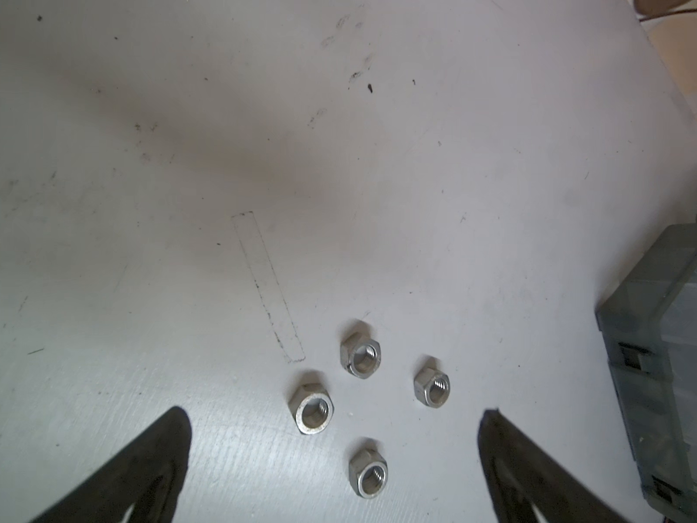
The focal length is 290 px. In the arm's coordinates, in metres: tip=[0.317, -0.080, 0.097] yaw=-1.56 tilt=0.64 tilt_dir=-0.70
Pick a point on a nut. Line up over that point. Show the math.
Nut: pixel (369, 467)
Where the gripper would land: (266, 353)
Offset right in the image ≈ 0.065 m
Offset up in the image ≈ -0.077 m
Image right, in the arm's axes = (cos(yaw), sin(yaw)) = (cos(-1.56), sin(-1.56)) = (0.011, -1.000)
Image up, in the arm's axes = (-sin(yaw), cos(yaw)) = (1.000, 0.011)
Move = offset right × image right + offset up × image up = 0.065 × (0.011, -1.000) + (-0.077) × (1.000, 0.011) = (-0.076, -0.066) m
Goal = tip + move = (0.317, -0.080) + (-0.076, -0.066) = (0.241, -0.146) m
Length of the move = √((-0.076)² + (-0.066)²) = 0.101 m
Lined up already (within 0.02 m)? 0.101 ≥ 0.02, so no
